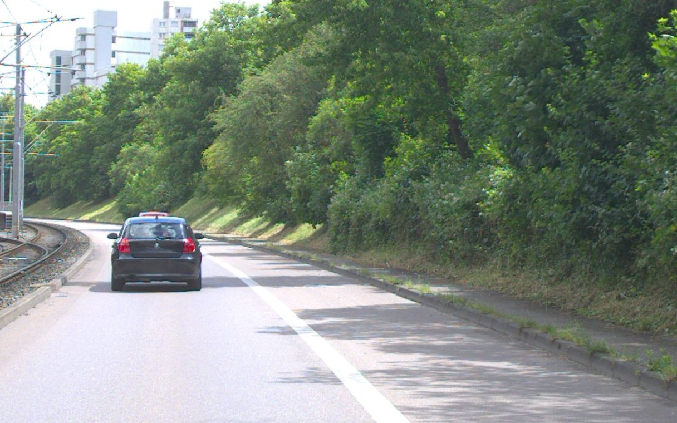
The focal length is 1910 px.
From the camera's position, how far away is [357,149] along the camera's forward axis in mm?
61163

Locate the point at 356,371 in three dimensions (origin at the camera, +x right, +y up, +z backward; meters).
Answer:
(0.18, -1.52, -18.27)

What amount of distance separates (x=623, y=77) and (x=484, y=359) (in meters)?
7.81

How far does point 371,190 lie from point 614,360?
3830 centimetres

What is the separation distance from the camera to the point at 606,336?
21748 mm

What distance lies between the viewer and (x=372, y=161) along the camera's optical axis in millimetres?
67784

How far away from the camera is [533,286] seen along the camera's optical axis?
106 ft

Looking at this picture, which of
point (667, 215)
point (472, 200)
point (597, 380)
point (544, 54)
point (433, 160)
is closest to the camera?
point (597, 380)

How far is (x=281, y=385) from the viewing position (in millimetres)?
16867

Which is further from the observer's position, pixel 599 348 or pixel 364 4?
pixel 364 4

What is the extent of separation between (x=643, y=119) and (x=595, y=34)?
553cm

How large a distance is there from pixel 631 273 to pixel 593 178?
1.38 m

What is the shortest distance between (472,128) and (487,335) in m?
20.5

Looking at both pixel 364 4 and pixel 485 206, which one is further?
pixel 364 4

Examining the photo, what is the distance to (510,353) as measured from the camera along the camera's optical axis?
21037mm

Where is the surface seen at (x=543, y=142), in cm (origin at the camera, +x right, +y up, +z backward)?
(324, 108, -3027)

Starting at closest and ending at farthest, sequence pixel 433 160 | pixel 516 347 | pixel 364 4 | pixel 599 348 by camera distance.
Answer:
1. pixel 599 348
2. pixel 516 347
3. pixel 364 4
4. pixel 433 160

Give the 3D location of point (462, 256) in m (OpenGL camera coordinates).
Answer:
(2.65, -0.96, -40.96)

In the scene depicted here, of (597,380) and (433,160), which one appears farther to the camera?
(433,160)

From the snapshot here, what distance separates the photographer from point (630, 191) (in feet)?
85.2

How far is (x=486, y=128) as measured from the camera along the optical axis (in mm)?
40671

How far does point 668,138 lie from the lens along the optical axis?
2368 centimetres

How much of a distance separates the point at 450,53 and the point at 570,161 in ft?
38.9
